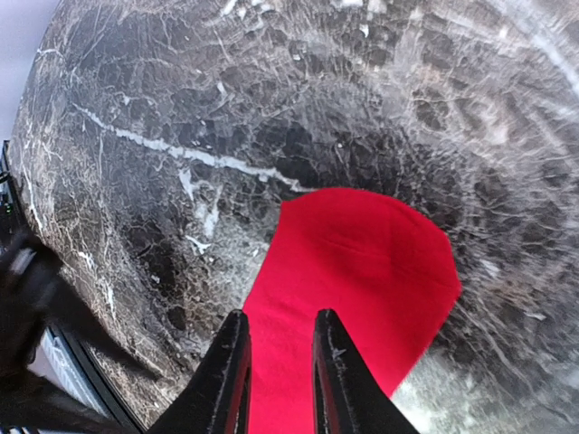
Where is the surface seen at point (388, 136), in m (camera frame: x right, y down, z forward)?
(0.044, -0.033, 0.118)

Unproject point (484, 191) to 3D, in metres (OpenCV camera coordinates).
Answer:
(0.078, -0.010, 0.101)

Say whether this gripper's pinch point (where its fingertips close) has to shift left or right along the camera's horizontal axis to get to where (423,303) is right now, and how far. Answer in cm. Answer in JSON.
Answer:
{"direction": "right", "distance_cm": 5.5}

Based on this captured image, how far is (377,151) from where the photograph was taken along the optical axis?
0.396ft

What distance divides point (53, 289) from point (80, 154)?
17.4cm

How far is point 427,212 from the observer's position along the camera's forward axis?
0.112m

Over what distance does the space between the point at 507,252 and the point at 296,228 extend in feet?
0.293

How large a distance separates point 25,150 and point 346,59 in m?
0.441

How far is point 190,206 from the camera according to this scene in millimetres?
168

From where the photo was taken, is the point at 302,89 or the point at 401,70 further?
the point at 302,89

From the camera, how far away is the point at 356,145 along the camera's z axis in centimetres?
12.5

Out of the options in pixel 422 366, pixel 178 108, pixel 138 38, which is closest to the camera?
pixel 422 366

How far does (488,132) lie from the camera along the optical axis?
0.099 meters

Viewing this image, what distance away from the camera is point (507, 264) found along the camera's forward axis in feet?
0.316

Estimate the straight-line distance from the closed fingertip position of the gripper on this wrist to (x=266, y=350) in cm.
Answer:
6.7

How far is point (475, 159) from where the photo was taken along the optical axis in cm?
10.2

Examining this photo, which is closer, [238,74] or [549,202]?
[549,202]

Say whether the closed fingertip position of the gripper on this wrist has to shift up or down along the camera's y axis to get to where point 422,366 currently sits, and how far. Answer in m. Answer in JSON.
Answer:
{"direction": "down", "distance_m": 0.033}

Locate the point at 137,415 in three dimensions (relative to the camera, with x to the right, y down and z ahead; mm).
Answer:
(-121, 168, 208)

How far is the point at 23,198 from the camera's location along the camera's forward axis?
326 millimetres

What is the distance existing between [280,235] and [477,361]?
0.337 ft

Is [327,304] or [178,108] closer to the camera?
[327,304]

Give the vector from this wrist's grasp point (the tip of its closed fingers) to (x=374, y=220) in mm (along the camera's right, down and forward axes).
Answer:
(36, -29, 38)

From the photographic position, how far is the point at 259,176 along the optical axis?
5.79 inches

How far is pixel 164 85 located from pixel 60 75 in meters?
0.223

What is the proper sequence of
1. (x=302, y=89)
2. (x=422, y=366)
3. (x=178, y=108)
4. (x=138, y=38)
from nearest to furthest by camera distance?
(x=422, y=366)
(x=302, y=89)
(x=178, y=108)
(x=138, y=38)

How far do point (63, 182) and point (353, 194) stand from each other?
0.277 meters
